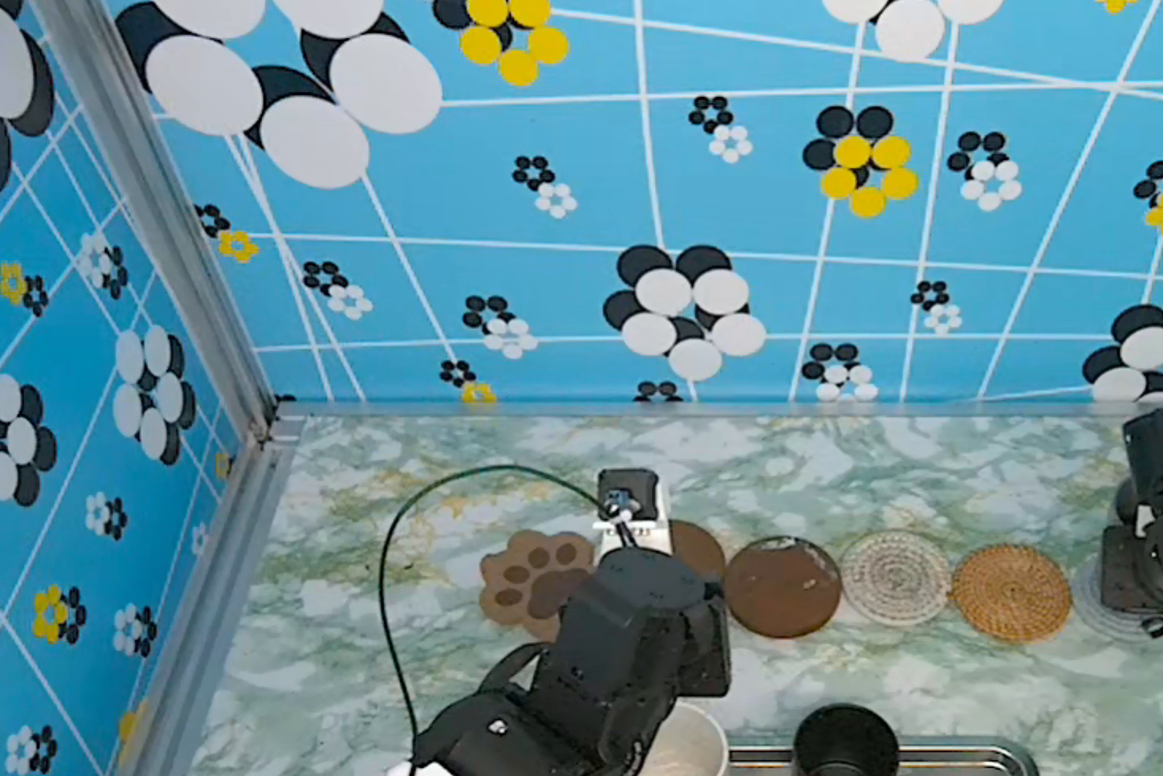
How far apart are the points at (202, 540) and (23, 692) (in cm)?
30.6
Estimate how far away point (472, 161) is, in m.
1.048
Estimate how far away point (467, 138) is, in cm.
102.9
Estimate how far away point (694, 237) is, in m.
1.116
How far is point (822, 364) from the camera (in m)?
1.235
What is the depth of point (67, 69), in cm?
93.1
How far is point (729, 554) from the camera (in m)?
1.105
